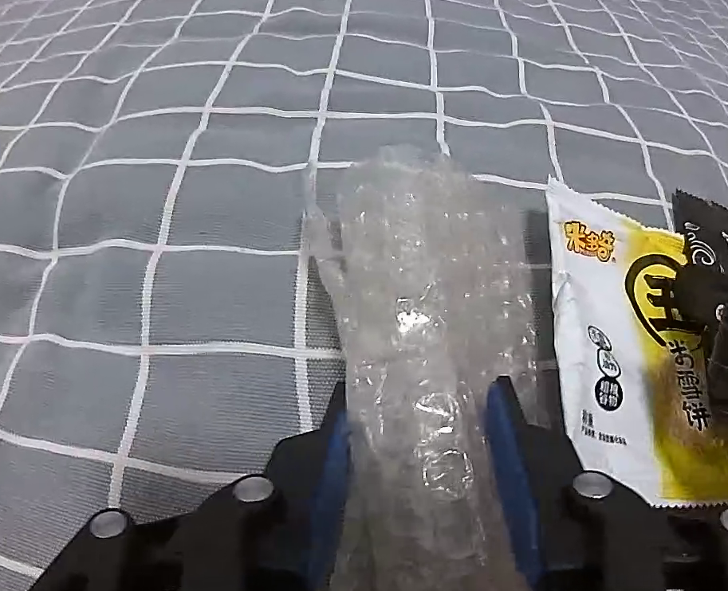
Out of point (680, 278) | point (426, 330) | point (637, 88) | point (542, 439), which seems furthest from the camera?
point (637, 88)

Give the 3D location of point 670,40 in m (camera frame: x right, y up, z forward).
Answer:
(0.243, 0.209, 0.300)

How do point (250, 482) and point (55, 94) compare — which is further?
point (55, 94)

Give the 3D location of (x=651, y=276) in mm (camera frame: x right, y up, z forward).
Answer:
(99, 6, 149)

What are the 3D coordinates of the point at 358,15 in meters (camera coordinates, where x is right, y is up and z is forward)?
(-0.007, 0.163, 0.253)

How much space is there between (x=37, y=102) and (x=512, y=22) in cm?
28.5

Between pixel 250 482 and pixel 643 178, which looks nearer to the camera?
pixel 250 482

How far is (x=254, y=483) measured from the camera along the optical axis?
0.080 m

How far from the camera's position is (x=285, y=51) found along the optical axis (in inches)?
8.81

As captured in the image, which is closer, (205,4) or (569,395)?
(569,395)

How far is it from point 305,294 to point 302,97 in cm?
10.1

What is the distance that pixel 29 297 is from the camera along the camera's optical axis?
0.142 m

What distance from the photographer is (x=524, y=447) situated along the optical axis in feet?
0.288

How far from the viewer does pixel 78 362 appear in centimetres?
13.0

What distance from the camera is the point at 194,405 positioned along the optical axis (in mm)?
125

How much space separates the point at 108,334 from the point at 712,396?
19.0cm

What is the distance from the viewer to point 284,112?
19.3 centimetres

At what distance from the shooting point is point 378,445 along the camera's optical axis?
104 mm

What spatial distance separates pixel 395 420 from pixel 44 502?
100 millimetres

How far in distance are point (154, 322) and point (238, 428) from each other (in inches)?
1.69

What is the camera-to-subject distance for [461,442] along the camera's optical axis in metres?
0.102

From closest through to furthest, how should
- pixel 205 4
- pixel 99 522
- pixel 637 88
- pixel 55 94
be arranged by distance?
pixel 99 522 < pixel 55 94 < pixel 637 88 < pixel 205 4

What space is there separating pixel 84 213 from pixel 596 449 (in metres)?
0.185
